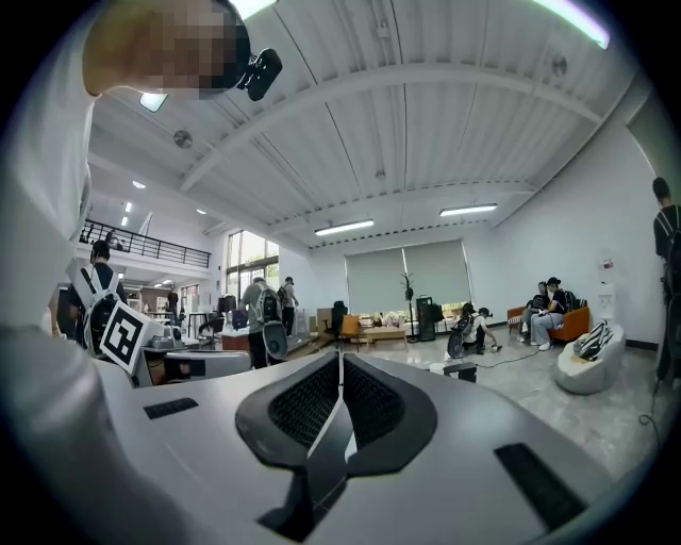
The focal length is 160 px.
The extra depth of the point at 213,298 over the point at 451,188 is 13 ft.
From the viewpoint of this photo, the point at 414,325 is 13 ft away.
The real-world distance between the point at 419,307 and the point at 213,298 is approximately 27 ft.
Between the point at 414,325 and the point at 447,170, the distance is 11 ft.
